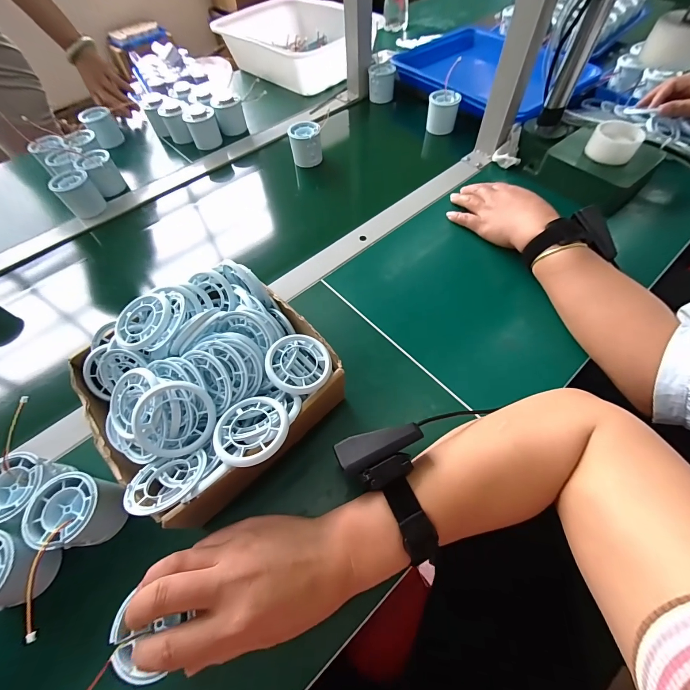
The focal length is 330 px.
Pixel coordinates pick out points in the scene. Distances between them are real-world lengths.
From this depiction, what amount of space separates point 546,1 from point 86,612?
2.814 ft

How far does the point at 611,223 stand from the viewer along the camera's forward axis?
0.608 m

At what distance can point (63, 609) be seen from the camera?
1.045 feet

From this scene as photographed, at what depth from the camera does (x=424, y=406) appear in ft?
1.149

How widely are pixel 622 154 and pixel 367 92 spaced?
1.606ft

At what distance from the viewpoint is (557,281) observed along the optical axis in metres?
0.375

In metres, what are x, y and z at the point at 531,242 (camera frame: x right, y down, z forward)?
(0.227, -0.124, 0.397)

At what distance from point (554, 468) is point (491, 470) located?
0.044 m

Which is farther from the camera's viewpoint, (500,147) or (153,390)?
(500,147)

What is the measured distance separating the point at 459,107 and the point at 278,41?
1.773 feet

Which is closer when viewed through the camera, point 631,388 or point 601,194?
point 631,388

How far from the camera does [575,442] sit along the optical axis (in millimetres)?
245

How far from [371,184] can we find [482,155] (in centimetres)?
36.6

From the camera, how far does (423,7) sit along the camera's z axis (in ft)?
3.067

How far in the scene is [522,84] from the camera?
0.475 meters

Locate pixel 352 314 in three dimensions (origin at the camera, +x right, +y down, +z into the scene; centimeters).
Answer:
(0.9, -3.8, 41.0)

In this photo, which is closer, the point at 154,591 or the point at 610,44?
the point at 154,591

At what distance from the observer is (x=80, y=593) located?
1.082 feet

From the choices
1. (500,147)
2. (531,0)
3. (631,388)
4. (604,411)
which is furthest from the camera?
(500,147)

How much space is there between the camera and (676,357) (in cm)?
29.6

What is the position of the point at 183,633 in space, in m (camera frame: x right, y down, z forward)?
(-0.094, 0.168, 0.191)

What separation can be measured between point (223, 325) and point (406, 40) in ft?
3.157

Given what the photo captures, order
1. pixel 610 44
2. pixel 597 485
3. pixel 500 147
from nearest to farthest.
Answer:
pixel 597 485 < pixel 500 147 < pixel 610 44
